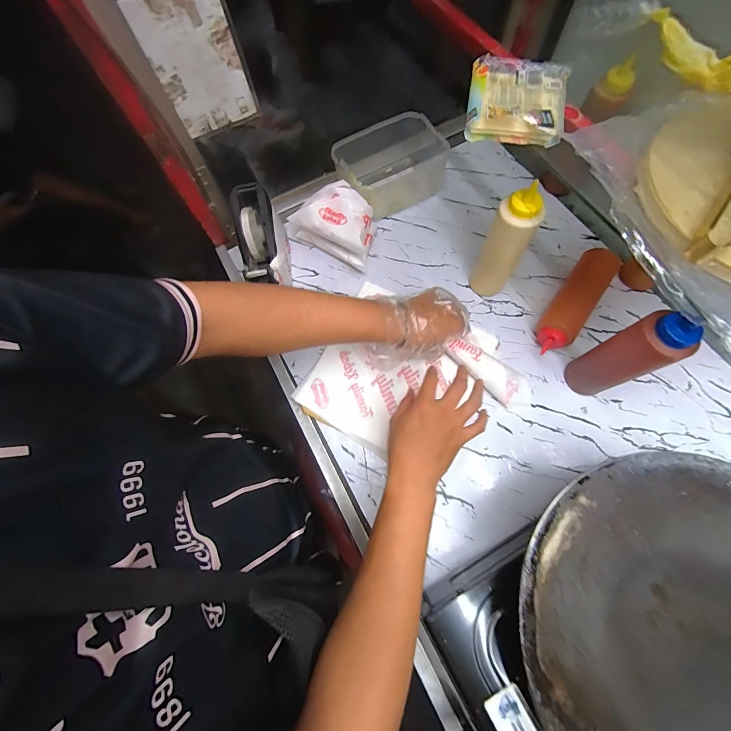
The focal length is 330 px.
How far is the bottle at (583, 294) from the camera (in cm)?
54.6
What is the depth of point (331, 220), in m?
0.557
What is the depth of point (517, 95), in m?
0.344
